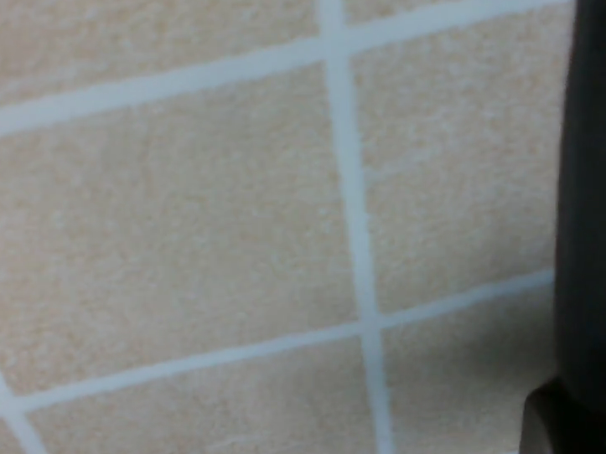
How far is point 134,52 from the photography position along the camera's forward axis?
2.90 inches

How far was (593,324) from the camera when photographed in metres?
0.101

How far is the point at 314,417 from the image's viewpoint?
0.366 feet

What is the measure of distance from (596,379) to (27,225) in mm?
77

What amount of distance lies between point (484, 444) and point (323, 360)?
37 mm

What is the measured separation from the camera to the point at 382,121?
0.083 m

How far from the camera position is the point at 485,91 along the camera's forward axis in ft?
0.272

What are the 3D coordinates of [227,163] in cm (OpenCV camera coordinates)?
(-0.8, -0.7, 8.3)

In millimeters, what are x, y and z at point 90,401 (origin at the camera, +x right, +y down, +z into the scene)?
(-29, 24, 102)

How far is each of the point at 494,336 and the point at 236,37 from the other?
0.058 meters

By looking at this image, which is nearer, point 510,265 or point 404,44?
point 404,44

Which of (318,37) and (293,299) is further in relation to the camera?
(293,299)

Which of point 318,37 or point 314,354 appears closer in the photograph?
point 318,37

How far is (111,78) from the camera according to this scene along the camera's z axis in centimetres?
7.5

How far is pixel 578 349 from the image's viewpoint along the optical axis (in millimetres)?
103

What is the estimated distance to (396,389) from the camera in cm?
11.1

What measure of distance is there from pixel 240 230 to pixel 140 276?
0.52 inches

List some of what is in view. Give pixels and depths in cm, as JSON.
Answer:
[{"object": "counter", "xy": [103, 239], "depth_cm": 8.6}]
